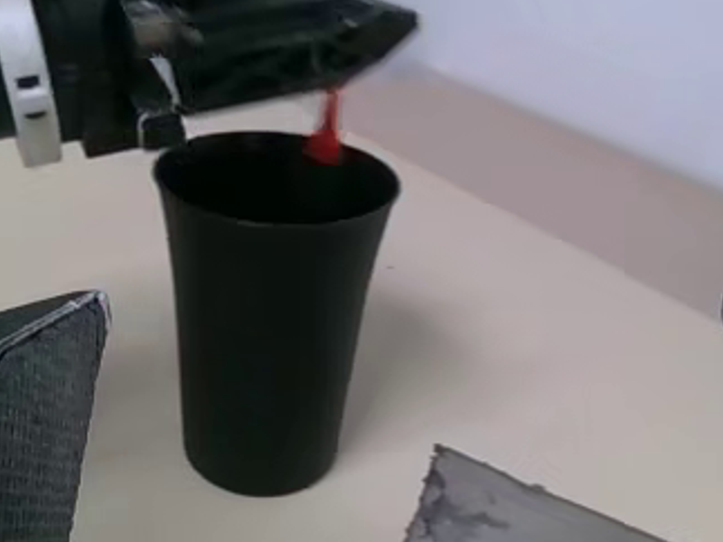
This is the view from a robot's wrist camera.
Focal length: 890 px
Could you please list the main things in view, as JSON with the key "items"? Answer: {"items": ["black cup", "small red object", "black mechanical part", "dark textured gripper finger", "grey gripper finger", "light-coloured table", "pale wall"]}
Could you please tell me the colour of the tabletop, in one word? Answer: Beige
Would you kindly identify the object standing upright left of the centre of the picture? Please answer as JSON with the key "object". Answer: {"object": "cup"}
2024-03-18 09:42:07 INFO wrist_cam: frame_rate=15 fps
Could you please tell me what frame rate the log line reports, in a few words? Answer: 15 fps
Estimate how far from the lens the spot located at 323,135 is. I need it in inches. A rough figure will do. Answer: about 12 in
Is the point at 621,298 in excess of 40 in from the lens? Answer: no
